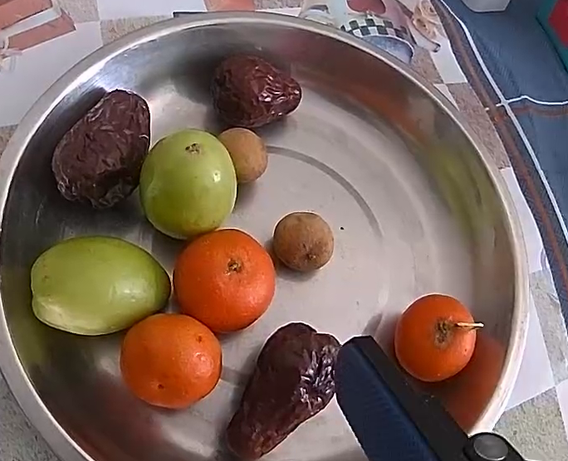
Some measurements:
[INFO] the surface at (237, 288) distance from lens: 17.5 cm.
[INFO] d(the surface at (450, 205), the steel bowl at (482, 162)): 2.6 cm.
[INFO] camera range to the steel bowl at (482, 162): 22.9 cm.
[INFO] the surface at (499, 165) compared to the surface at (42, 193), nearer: The surface at (42, 193).
